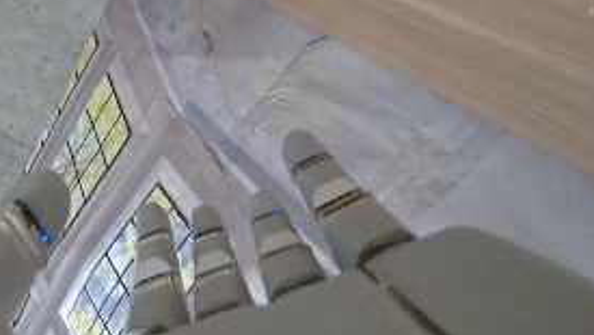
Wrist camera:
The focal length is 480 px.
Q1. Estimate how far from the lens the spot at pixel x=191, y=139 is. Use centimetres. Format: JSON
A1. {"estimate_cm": 71.2}

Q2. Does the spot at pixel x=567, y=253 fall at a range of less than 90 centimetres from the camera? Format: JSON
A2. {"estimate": true}

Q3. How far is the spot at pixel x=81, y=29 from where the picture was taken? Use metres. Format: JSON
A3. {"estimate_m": 0.961}

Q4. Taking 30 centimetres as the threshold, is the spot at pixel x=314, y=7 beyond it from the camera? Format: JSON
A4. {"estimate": true}

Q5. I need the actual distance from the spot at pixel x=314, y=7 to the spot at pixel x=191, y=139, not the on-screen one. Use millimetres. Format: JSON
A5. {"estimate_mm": 241}

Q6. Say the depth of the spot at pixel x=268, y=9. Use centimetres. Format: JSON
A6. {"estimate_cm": 73.6}

